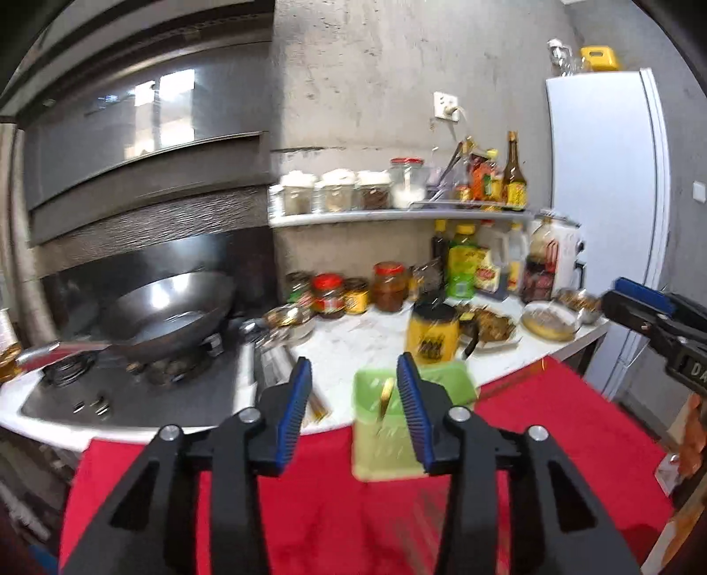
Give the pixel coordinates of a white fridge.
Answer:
(610, 212)

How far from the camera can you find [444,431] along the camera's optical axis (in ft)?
0.239

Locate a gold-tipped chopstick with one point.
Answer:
(387, 396)

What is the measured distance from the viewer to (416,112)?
64.1cm

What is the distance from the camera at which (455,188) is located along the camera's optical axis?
67.3 centimetres

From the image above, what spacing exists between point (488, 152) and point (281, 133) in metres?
0.581

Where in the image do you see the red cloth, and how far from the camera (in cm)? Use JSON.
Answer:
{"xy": [332, 509], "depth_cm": 26.1}

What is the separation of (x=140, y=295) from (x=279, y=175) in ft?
1.572

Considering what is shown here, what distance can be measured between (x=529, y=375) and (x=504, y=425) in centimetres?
16.2

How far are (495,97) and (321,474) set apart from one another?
114.1cm

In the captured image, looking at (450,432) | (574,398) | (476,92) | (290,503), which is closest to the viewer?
(450,432)

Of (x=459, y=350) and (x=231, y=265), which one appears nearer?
(x=459, y=350)

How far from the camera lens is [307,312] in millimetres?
676

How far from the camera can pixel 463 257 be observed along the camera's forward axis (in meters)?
0.783

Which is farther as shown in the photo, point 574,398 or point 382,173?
point 382,173

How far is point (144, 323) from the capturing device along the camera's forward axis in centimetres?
53.0

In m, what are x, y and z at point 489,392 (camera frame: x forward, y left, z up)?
(0.438, -0.253, -0.175)

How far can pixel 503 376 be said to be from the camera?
1.551 feet

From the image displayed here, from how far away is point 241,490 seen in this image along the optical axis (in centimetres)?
4.9

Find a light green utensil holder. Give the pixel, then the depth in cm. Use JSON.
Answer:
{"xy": [398, 425], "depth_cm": 25.5}

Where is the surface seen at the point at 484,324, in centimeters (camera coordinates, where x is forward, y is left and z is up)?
(61.3, -32.4, -6.6)
